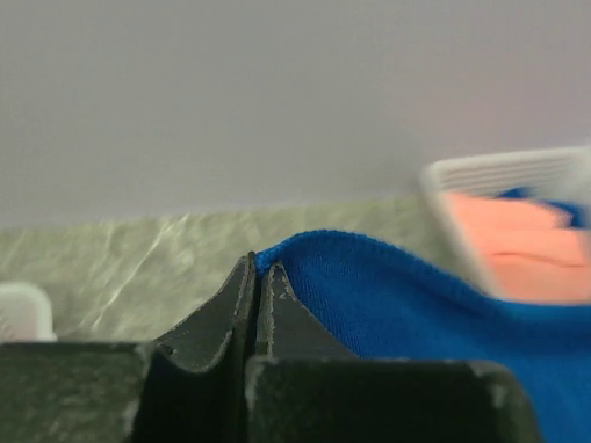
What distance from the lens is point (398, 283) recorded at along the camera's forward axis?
0.190 m

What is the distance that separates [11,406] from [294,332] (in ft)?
0.196

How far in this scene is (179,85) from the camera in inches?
18.84

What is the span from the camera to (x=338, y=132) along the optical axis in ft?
1.979

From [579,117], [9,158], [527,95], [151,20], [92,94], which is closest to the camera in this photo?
[151,20]

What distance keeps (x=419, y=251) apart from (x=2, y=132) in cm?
57.5

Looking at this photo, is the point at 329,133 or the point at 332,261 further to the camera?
the point at 329,133

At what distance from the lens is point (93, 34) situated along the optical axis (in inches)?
16.04

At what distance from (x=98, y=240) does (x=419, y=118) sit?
0.467 meters

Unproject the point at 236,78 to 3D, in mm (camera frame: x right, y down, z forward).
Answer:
(-64, -156, 490)

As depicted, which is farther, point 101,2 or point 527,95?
point 527,95

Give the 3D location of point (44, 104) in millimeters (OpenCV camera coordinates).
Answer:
(-260, -121, 457)

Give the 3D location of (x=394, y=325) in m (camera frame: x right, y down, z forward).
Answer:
(0.041, 0.043, 0.192)

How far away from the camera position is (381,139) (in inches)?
25.07

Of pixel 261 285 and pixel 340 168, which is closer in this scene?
pixel 261 285

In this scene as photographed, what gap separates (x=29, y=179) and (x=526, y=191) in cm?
76.0

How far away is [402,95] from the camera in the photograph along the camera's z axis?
1.879 feet

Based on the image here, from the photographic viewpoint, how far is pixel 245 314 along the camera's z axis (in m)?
0.096

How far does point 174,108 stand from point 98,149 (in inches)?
4.23

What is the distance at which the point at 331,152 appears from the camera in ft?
2.080

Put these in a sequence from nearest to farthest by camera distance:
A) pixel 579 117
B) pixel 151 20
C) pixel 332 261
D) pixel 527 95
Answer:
pixel 332 261, pixel 151 20, pixel 527 95, pixel 579 117

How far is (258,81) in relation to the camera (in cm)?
50.0

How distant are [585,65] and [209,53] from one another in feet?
1.641
